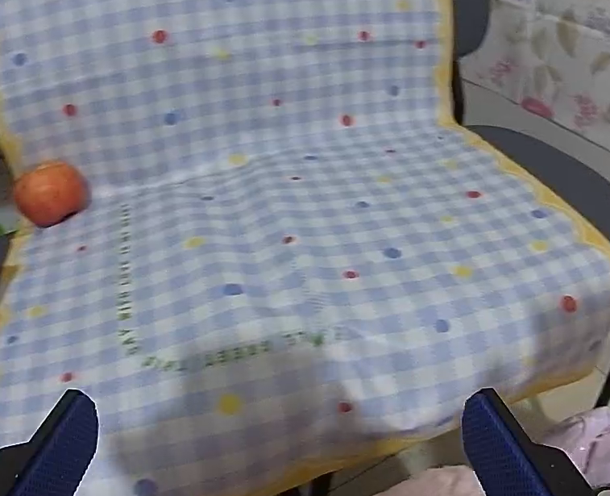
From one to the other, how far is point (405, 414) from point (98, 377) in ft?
0.730

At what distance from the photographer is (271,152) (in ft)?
1.983

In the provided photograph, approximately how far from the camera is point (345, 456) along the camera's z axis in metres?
0.340

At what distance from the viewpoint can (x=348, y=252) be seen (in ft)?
1.385

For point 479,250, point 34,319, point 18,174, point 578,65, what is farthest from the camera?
point 578,65

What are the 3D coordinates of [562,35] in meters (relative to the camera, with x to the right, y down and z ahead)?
(0.430, -0.353, 0.693)

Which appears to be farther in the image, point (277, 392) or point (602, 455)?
point (602, 455)

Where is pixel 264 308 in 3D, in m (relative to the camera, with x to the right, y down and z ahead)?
(-0.029, 0.044, 0.363)

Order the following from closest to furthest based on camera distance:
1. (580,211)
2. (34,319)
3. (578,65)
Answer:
(34,319), (580,211), (578,65)

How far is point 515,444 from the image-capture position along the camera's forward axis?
8.7cm

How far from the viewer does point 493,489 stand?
0.300 ft

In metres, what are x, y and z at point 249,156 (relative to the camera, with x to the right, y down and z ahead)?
(-0.067, -0.113, 0.600)

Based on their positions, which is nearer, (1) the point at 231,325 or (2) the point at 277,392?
(2) the point at 277,392

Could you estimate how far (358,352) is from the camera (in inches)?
13.43

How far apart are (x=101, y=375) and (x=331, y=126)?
1.414 ft

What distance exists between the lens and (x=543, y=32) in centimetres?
72.5

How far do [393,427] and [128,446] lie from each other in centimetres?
18.5

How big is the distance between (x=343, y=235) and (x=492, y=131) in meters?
0.321

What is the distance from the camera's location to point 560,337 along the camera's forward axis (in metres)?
0.367

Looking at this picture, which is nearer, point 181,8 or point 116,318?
point 116,318

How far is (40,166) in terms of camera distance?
501mm

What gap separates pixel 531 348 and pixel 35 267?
460mm

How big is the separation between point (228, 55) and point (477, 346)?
0.403 meters
